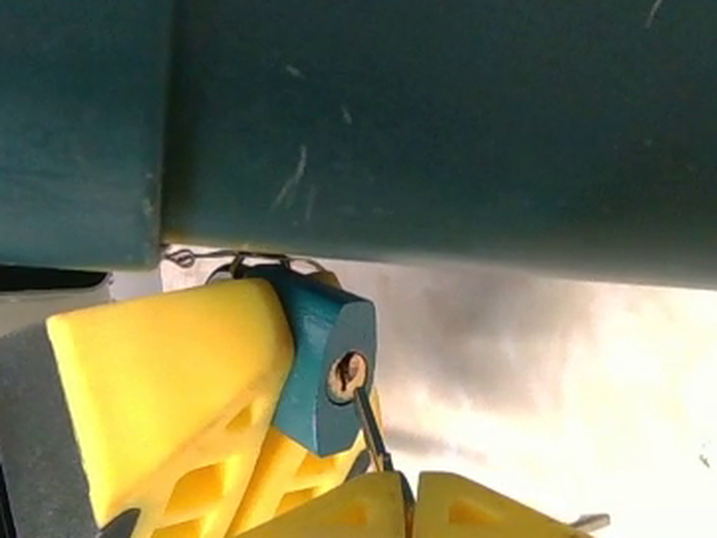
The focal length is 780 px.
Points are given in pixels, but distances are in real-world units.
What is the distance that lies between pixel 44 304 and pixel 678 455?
0.150 meters

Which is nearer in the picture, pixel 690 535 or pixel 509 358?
pixel 690 535

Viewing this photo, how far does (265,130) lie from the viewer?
0.201ft

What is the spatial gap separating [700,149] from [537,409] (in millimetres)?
143

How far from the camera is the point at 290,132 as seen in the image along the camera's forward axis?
0.062 metres

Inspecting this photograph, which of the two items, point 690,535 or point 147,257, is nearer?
point 147,257

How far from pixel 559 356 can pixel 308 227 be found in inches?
5.48

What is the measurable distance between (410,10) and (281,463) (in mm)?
91

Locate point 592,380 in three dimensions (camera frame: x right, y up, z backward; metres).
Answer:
(0.055, -0.026, -0.181)

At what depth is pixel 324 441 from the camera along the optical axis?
123mm

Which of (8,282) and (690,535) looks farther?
(8,282)

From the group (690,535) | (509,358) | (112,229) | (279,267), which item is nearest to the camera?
(112,229)

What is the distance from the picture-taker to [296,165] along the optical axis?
0.063 m

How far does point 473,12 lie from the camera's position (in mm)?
63

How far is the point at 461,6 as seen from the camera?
0.207 feet

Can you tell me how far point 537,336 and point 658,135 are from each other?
5.34 inches

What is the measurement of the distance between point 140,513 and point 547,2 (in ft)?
0.306

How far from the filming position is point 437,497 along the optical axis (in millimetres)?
84

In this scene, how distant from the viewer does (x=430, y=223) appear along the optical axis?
2.64 inches

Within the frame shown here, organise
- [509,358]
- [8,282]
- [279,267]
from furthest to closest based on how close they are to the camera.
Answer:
1. [509,358]
2. [8,282]
3. [279,267]

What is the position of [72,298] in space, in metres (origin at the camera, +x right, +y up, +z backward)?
(-0.071, -0.007, -0.200)

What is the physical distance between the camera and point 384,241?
68 millimetres

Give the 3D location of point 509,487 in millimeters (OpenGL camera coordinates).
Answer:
(42, -61, -220)
